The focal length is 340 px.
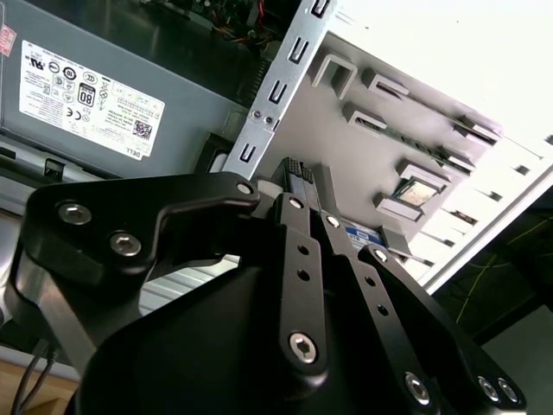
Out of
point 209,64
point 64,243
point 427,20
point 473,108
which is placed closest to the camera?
point 64,243

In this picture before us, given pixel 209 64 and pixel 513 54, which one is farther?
pixel 513 54

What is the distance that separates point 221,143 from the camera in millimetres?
197

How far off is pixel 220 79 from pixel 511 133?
32.1 cm

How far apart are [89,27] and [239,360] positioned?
0.19 m

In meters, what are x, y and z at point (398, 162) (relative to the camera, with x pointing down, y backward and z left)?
(-0.048, -0.373, -0.135)

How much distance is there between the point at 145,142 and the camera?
20.6 centimetres

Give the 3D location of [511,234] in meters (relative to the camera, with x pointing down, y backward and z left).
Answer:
(0.119, -1.392, -0.970)

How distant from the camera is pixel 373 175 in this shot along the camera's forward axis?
38.3 cm

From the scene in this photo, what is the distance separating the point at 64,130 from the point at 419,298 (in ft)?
0.69

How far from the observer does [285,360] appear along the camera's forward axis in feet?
0.20

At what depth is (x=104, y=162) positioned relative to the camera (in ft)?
0.70

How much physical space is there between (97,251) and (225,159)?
134mm

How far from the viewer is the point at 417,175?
371mm

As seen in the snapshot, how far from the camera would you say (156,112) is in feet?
0.64

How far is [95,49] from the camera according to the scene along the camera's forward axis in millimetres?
178

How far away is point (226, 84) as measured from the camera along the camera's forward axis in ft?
0.68

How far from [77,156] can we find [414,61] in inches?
11.75

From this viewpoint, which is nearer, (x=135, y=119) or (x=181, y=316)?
(x=181, y=316)

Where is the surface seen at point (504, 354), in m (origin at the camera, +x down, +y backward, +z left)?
(0.731, -1.668, -1.129)

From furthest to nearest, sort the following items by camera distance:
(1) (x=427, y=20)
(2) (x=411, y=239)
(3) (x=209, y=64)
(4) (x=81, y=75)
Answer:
(2) (x=411, y=239) → (1) (x=427, y=20) → (3) (x=209, y=64) → (4) (x=81, y=75)

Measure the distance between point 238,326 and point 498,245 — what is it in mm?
1659
